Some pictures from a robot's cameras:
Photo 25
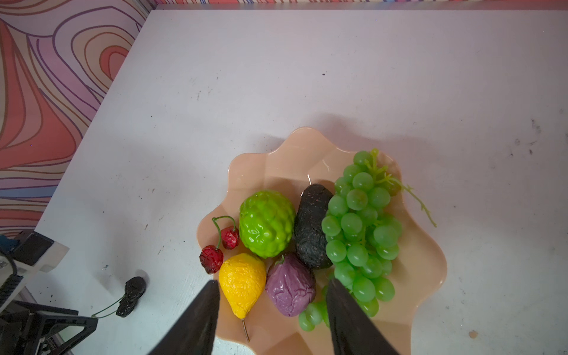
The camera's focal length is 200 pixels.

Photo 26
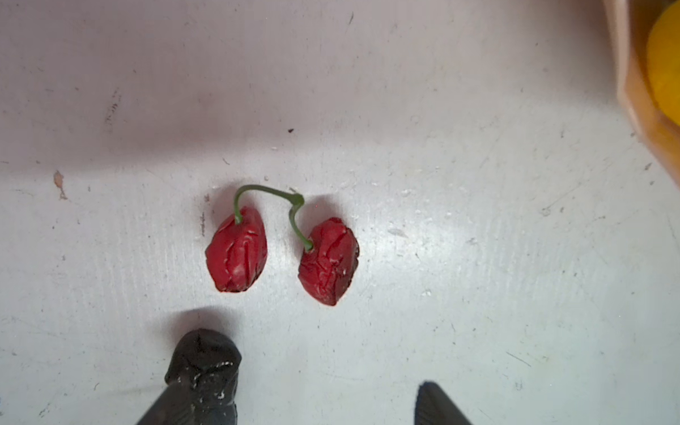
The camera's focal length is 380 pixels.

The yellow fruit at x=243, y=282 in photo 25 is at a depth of 209 millimetres.
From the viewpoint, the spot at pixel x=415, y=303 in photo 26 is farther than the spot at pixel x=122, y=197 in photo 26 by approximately 54 millimetres.
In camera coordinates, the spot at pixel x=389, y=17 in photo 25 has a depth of 317 millimetres.
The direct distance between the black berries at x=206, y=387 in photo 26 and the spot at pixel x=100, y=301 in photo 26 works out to 58 millimetres.
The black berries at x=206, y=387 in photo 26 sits 158 millimetres from the camera.
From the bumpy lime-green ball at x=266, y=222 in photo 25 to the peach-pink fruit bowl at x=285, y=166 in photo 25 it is 87 millimetres.
